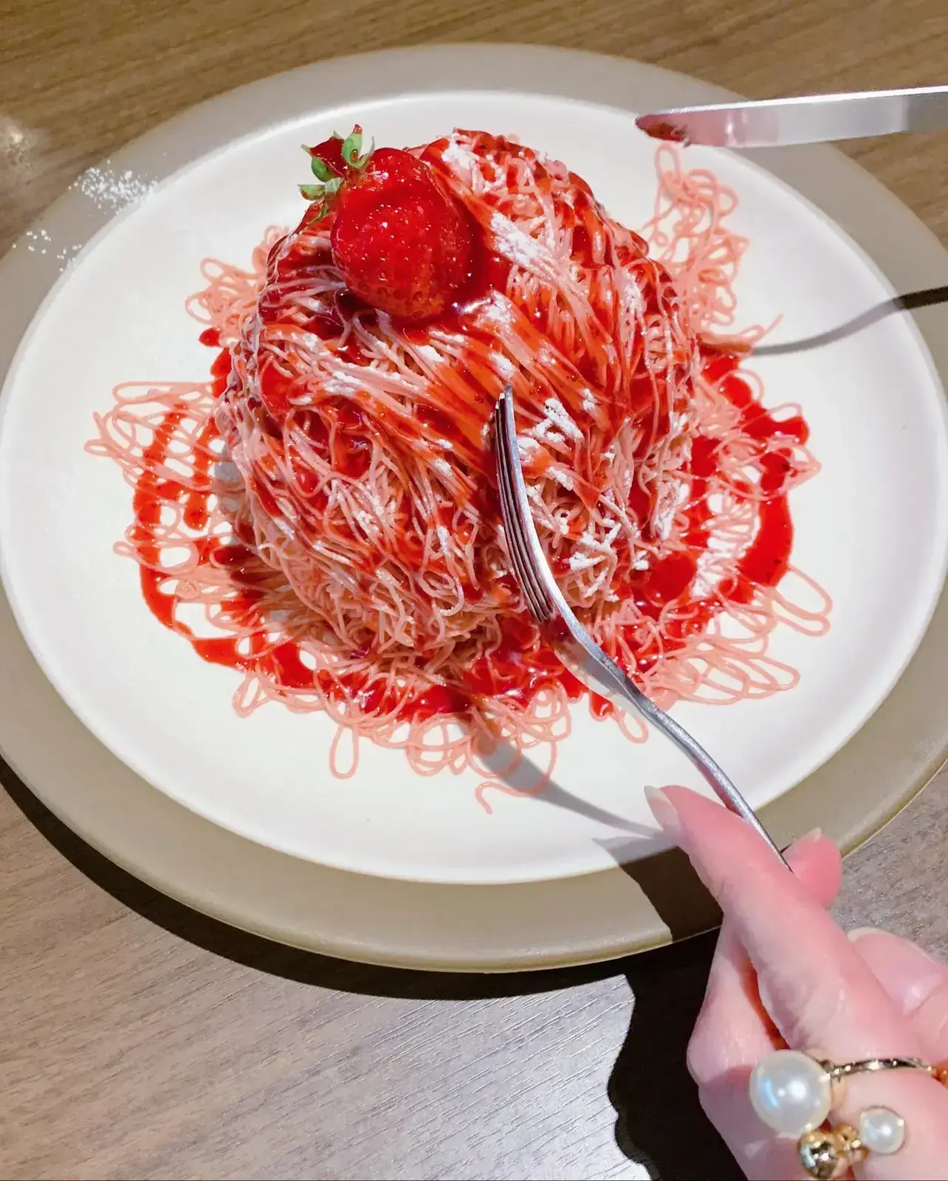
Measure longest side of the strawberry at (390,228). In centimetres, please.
4.5 centimetres
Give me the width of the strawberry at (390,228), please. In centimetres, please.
2.9 centimetres
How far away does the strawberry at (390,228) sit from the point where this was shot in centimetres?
27.6 centimetres
